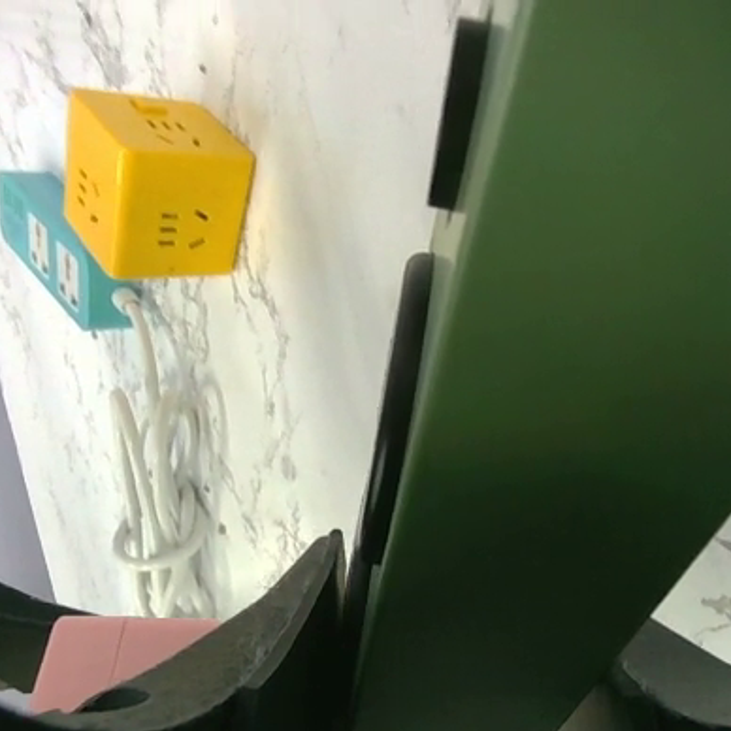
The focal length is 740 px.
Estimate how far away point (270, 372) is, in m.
0.350
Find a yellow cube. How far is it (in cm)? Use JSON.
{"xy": [161, 174], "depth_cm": 29.7}
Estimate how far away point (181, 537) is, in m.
0.418
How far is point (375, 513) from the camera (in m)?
0.095
